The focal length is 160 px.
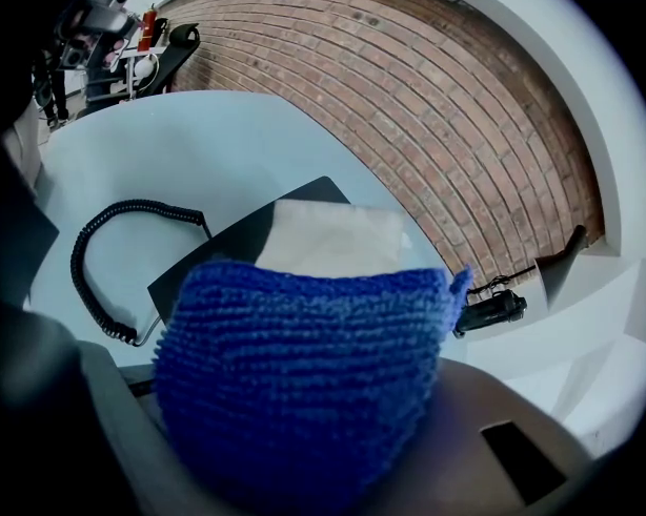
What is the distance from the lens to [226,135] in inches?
9.49

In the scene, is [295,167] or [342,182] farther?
[342,182]

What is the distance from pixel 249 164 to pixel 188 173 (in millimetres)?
105

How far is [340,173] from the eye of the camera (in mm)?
392

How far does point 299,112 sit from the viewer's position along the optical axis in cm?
47.6

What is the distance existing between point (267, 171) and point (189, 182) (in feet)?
0.435

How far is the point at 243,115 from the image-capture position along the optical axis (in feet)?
0.983

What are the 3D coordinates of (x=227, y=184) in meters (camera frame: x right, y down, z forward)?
(-0.140, -0.108, 0.200)

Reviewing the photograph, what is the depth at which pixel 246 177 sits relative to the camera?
0.225 m

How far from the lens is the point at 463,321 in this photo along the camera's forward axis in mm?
369

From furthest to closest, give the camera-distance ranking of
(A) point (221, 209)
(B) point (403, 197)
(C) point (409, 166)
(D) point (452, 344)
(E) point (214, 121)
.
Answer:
1. (B) point (403, 197)
2. (C) point (409, 166)
3. (D) point (452, 344)
4. (E) point (214, 121)
5. (A) point (221, 209)

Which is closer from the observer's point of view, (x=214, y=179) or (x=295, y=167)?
(x=214, y=179)

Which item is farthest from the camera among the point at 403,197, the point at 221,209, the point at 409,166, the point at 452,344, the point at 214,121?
the point at 403,197

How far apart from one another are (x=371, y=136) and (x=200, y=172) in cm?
53.0

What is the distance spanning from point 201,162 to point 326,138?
43.7 cm

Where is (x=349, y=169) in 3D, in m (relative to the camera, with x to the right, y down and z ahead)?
(0.081, -0.266, 0.437)

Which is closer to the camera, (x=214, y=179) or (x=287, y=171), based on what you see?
(x=214, y=179)

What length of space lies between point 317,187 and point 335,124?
554 millimetres

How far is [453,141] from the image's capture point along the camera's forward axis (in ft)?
1.075

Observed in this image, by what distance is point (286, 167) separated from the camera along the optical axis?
28.8 centimetres

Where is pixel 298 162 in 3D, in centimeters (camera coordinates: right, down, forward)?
(-5.5, -21.3, 31.8)

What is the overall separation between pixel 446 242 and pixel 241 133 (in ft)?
2.347

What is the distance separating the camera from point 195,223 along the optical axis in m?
0.143
